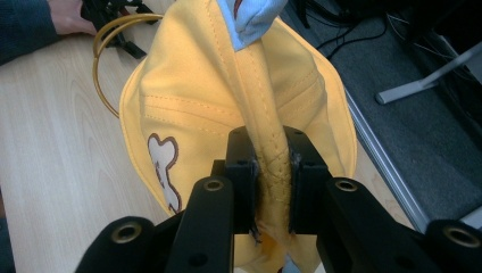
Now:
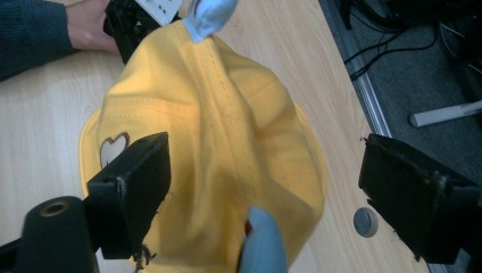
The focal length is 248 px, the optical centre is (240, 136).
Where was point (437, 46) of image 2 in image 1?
[388, 33]
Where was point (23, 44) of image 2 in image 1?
[14, 31]
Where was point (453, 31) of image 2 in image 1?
[399, 20]
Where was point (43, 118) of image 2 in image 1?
[36, 93]
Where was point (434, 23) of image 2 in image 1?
[382, 15]
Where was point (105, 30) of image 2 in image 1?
[82, 14]
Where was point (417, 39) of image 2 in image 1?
[370, 29]
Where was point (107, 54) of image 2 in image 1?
[86, 38]
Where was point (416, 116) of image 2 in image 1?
[381, 94]
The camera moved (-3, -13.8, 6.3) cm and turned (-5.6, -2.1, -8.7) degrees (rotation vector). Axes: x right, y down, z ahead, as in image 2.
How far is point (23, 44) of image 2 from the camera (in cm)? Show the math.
Same point in image 1: (14, 31)
Lens distortion: small
Without the rotation = (14, 31) rotated by (5.6, 2.1, 8.7) degrees = (39, -29)
Shift in y = -29 - 44 = -73 px
Pixels from centre = -29 - 136 = -165 px
Depth = (focal length * move down - pixels from centre * move ahead) / shift = (248 * (-13.8) - (-165) * 6.3) / (-73) = (-3422.4 - (-1039.5)) / (-73) = -2382.9 / (-73) = 32.6 cm
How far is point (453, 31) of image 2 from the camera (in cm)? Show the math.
Same point in image 1: (399, 20)
Lens distortion: small
Without the rotation = (399, 20) rotated by (5.6, 2.1, 8.7) degrees = (439, 14)
Shift in y = 14 - 31 = -17 px
Pixels from centre = 14 - 136 = -122 px
Depth = (focal length * move down - pixels from centre * move ahead) / shift = (248 * (-13.8) - (-122) * 6.3) / (-17) = (-3422.4 - (-768.6)) / (-17) = -2653.8 / (-17) = 156.1 cm
